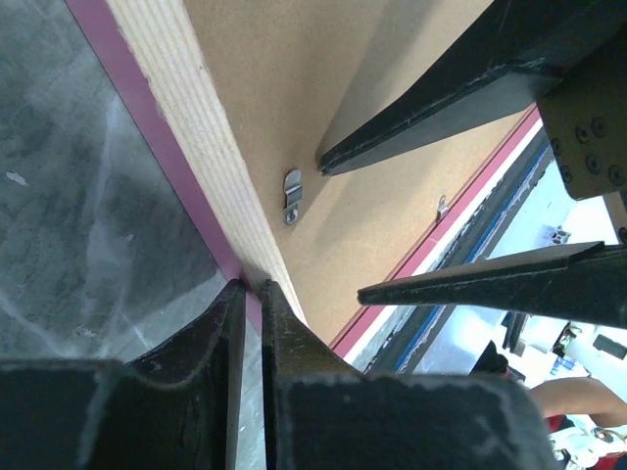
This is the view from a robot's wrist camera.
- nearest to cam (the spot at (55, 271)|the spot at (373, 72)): spot at (55, 271)
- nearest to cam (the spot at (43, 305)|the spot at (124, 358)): spot at (43, 305)
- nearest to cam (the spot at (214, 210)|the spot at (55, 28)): spot at (55, 28)
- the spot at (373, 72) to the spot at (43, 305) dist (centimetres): 13.5
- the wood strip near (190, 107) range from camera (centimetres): 9.3
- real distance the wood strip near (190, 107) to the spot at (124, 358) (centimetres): 9.1
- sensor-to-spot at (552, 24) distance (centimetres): 9.7
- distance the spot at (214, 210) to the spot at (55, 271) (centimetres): 4.5
